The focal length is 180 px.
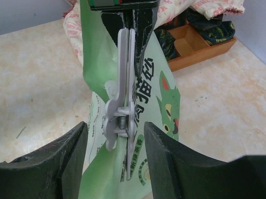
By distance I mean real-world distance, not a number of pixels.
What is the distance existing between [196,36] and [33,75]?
0.413m

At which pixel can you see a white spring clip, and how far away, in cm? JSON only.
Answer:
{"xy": [123, 103], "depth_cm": 16.7}

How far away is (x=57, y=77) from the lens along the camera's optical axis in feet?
1.335

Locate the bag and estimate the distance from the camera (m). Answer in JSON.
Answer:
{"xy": [157, 95], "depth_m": 0.249}

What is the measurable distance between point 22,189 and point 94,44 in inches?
6.40

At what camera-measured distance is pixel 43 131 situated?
1.124 ft

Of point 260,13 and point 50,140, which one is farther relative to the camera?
point 260,13

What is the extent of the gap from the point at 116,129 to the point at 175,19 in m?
0.377

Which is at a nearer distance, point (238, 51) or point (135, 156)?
point (135, 156)

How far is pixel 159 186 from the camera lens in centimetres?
9.9

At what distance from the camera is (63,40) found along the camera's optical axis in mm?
464

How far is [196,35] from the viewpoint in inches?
18.53

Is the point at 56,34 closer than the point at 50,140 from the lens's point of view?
No

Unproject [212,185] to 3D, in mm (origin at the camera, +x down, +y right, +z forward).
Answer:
(24, 22, 51)

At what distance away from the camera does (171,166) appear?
3.07 inches

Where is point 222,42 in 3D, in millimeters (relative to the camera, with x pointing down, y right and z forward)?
(-141, 220, 457)

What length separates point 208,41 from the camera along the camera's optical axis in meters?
0.449

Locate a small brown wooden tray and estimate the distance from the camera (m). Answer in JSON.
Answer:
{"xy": [199, 45], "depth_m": 0.474}

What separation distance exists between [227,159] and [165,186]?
1.103 feet

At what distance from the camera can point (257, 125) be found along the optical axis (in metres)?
0.413
